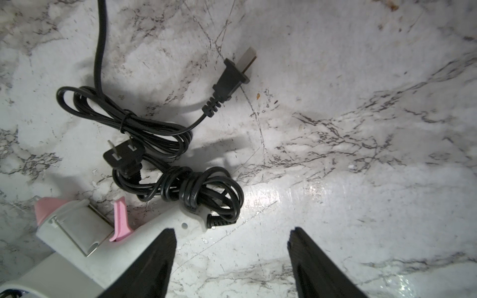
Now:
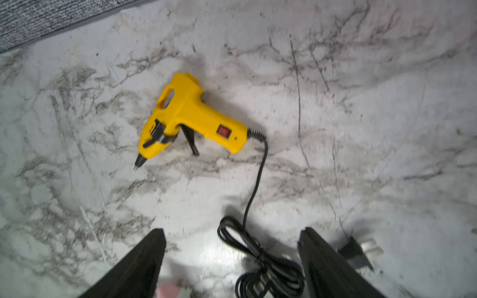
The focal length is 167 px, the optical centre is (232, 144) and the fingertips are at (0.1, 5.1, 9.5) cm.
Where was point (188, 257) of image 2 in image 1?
[73, 164]
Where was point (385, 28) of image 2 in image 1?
out of view
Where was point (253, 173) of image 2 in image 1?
[96, 12]
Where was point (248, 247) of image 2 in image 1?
[112, 116]
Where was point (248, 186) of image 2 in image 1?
[98, 36]
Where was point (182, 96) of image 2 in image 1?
out of view
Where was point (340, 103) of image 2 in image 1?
out of view
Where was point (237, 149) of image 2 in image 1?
out of view
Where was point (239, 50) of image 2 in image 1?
out of view
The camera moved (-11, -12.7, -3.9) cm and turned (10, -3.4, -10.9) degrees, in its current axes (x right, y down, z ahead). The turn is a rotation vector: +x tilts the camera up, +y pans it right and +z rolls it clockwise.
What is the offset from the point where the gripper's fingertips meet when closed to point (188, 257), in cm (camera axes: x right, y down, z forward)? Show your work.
Same point in image 1: (73, 164)
Lens distortion: small
With the camera's turn undone = (73, 164) rotated by (-10, 3.4, 10.9) degrees = (84, 163)
Shift in x = 84 - 188 = -104 px
Pixels from centre = 84 - 232 = -148 px
Depth = (focal length · move right - pixels from centre · move ahead) / shift = (167 · (-11) - (-148) · (-3.9)) / (-104) = (-1837 - 577.2) / (-104) = -2414.2 / (-104) = 23.2 cm
Right of the camera ≈ -6.2 cm
Down from the camera ≈ 14.5 cm
From the fingertips = (right, down, depth) - fingertips = (-6.2, 14.5, 23.2) - (0.1, 5.1, 9.5) = (-6.3, 9.4, 13.7) cm
Would the fingertips close on that exact spot? no
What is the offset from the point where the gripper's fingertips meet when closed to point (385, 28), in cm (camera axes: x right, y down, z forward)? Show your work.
Same point in image 1: out of view, so can't triangulate
Depth by eye ≈ 16.0 cm
Right of the camera ≈ 14.7 cm
Down from the camera ≈ -10.4 cm
From the fingertips = (right, down, depth) - fingertips = (14.7, -10.4, 16.0) - (0.1, 5.1, 9.5) = (14.6, -15.5, 6.5) cm
Would the fingertips close on that exact spot? no
